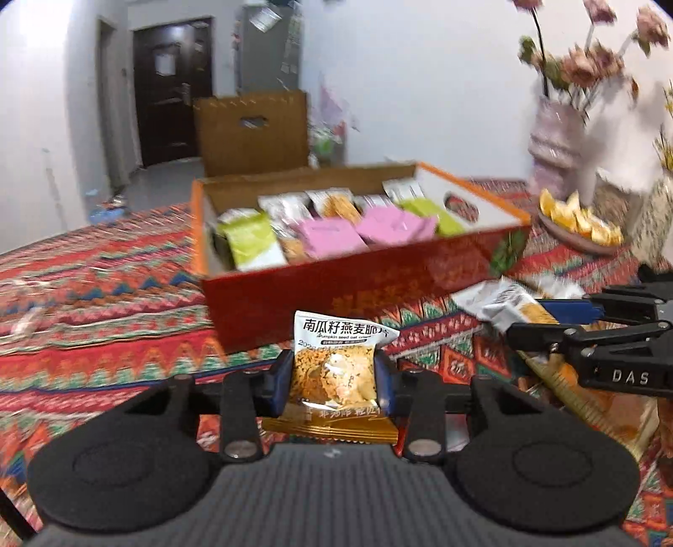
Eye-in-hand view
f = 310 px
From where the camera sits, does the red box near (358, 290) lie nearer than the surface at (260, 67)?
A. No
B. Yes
B. Yes
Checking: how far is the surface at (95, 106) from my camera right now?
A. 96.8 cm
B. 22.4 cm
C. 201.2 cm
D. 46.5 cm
C. 201.2 cm
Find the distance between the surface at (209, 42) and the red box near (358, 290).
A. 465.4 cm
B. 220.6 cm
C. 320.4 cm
A. 465.4 cm
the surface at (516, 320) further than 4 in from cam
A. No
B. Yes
B. Yes
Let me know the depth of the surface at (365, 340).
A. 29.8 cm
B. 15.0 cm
B. 15.0 cm
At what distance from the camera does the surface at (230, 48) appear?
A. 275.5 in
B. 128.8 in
B. 128.8 in
